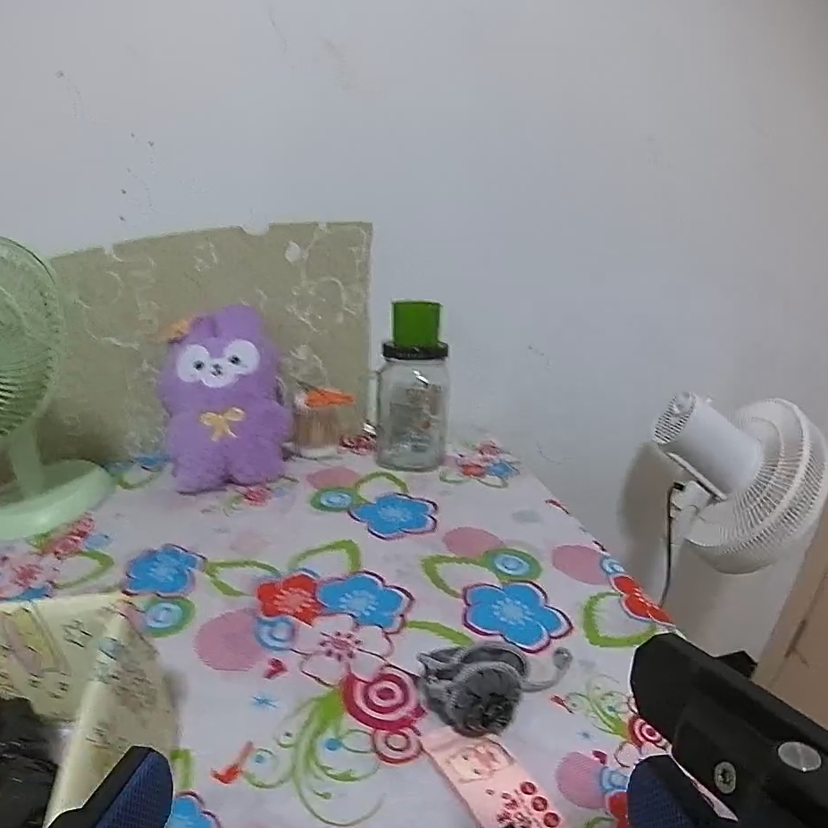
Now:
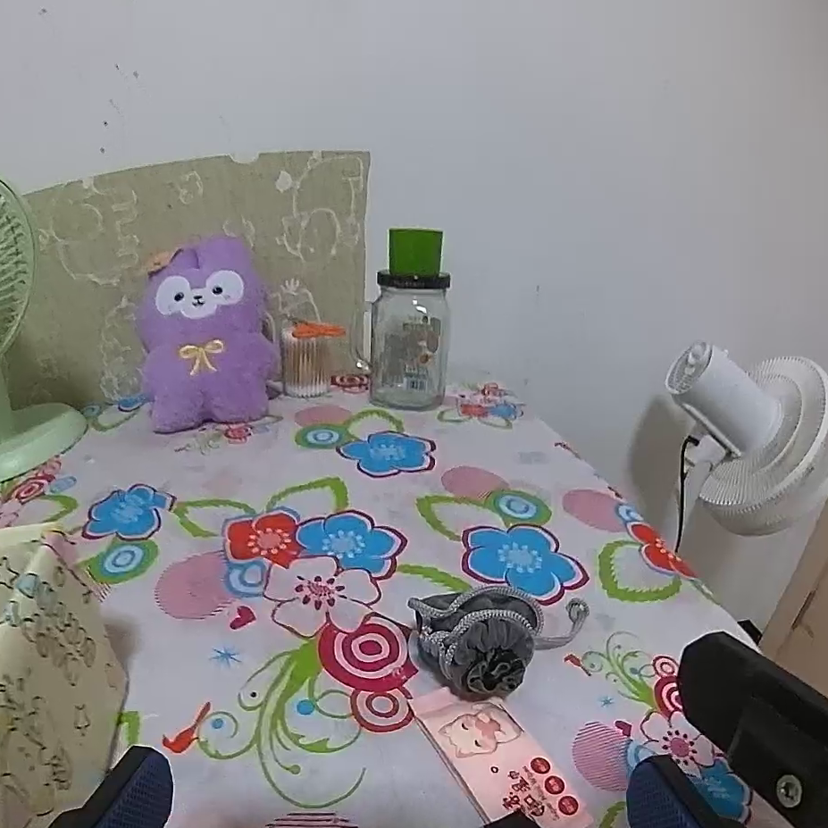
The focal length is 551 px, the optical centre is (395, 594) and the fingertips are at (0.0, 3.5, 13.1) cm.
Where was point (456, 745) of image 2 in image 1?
[458, 773]
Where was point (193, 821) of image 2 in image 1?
out of view
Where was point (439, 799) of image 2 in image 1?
[445, 817]
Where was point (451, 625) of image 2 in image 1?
[453, 675]
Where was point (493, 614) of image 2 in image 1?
[488, 665]
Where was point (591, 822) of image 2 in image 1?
out of view
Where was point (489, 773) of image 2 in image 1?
[486, 795]
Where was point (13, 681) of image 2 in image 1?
[107, 727]
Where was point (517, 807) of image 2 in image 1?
[509, 821]
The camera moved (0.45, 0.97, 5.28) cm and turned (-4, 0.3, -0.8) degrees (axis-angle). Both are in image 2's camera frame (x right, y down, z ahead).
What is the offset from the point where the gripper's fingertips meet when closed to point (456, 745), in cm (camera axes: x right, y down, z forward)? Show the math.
In image 1: (458, 773)
Lens distortion: too large to triangulate
Depth by eye ≈ 22.6 cm
Right of the camera ≈ 2.6 cm
Down from the camera ≈ 6.4 cm
Offset = (right, down, depth) - fingertips = (2.6, 6.4, 22.6) - (0.0, 3.5, 13.1) = (2.6, 2.9, 9.5) cm
Between the fingers? no
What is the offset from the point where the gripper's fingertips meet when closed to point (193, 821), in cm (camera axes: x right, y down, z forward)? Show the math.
In image 1: out of view, so can't triangulate
Depth by eye ≈ 20.0 cm
Right of the camera ≈ -8.2 cm
Down from the camera ≈ 9.2 cm
Offset = (right, down, depth) - fingertips = (-8.2, 9.2, 20.0) - (0.0, 3.5, 13.1) = (-8.2, 5.7, 6.9) cm
Between the fingers? no
